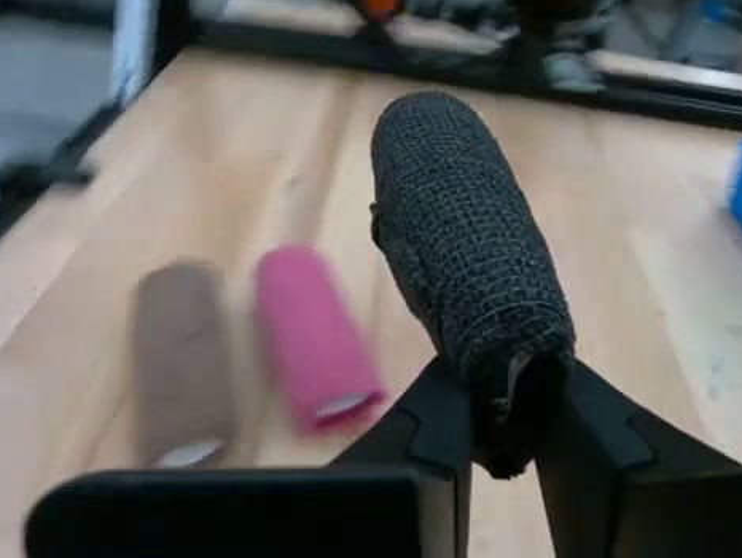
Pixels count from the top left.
Could a parallel gripper set to 20 millimetres close around the pink roll @ (319, 356)? Answer: no
Estimate the true distance between the brown bandage roll @ (180, 334) and the pink roll @ (319, 356). Answer: about 63 millimetres
distance from camera to the pink roll @ (319, 356)? Answer: about 242 millimetres
